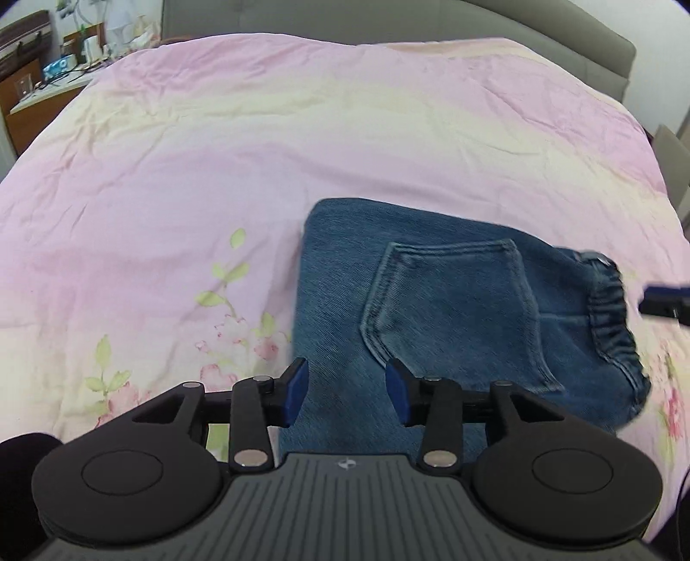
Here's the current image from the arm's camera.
Q: Checking: how far is the spot at (89, 274) from my camera right now (mm)? No need to be exact. Just the number.
A: 255
Q: Checking: how far is the spot at (446, 394) from my camera right now (mm)? No need to be exact. Just the number.
A: 96
Q: Checking: how far is the spot at (98, 160) from my camera right now (mm)? No need to be exact. Just the number.
A: 339
Q: Checking: how far is the spot at (584, 306) from my camera right now (mm)? No need to be exact. Just the number.
A: 209
Q: Checking: how far is the spot at (89, 179) from my camera right now (mm)? No need to be exact. Just the number.
A: 322
Q: Checking: how far is the spot at (614, 313) from my camera right now (mm)? No need to be exact. Just the number.
A: 199
